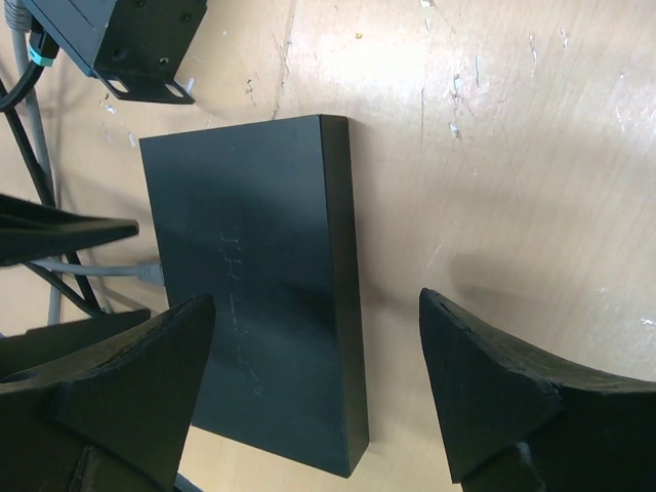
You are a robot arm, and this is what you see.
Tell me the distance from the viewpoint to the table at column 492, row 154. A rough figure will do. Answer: 0.14 m
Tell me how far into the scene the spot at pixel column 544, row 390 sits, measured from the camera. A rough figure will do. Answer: 0.06 m
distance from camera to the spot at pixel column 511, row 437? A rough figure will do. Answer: 0.07 m
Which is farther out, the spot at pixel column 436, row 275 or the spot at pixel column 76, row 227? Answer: The spot at pixel column 76, row 227
